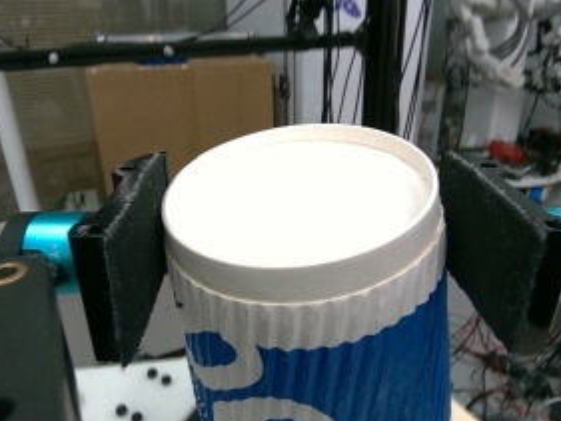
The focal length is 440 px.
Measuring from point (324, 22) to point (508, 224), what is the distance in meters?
1.215

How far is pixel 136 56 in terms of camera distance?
3.159 feet

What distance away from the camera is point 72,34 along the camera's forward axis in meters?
1.974

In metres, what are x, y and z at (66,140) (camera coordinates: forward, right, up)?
(2.159, -1.082, 0.354)

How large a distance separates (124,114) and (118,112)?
23mm

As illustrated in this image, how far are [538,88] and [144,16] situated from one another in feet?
7.260

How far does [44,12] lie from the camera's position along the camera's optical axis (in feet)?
6.215

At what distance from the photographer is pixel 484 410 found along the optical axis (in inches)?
50.31

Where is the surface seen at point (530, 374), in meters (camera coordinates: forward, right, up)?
(1.366, 0.776, -0.510)

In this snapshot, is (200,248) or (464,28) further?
(464,28)

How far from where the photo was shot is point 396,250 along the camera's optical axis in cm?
7.7

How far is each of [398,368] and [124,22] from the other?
2306 millimetres

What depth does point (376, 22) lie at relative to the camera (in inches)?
46.23

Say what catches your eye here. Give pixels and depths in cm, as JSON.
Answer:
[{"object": "cup", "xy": [316, 366], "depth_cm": 7.9}]

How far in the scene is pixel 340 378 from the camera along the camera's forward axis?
8.0cm

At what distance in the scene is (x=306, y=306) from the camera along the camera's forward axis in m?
0.074

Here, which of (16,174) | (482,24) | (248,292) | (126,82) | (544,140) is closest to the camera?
(248,292)

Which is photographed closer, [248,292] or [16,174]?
[248,292]
